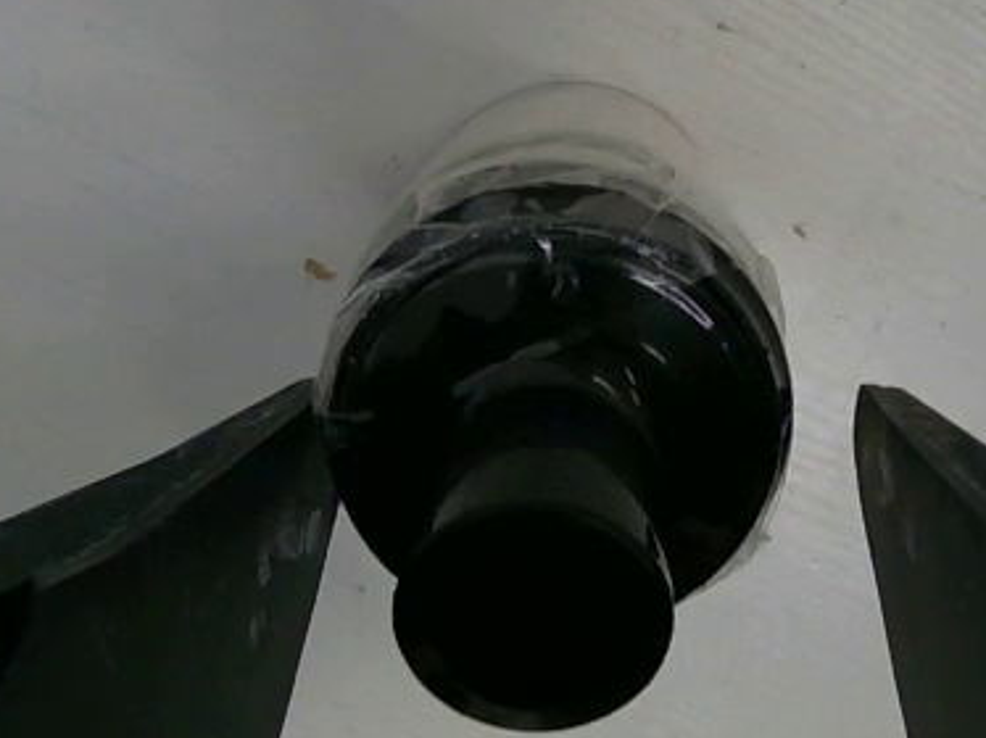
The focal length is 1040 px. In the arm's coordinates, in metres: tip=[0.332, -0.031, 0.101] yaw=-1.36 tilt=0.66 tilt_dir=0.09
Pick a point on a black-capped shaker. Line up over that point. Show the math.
Black-capped shaker: at (557, 438)
Spot straight below the gripper: (596, 405)
Error right in the picture ≈ -0.006 m
Error up in the picture ≈ 0.010 m (as if seen from straight overhead; perspective puts the point's pixel below the landing spot)
Picture right, in the arm's axes = (cos(yaw), sin(yaw)) = (cos(-1.36), sin(-1.36)) = (0.209, -0.978)
Picture up, in the arm's axes = (-sin(yaw), cos(yaw)) = (0.978, 0.209)
Move = error right × picture right + error up × picture up = -0.006 × (0.209, -0.978) + 0.010 × (0.978, 0.209) = (0.009, 0.008) m
Target = tip + move = (0.332, -0.031) + (0.009, 0.008) = (0.341, -0.023) m
Length of the move = √(0.009² + 0.008²) = 0.012 m
Lined up before moving (within 0.02 m)? 0.012 < 0.02, so yes
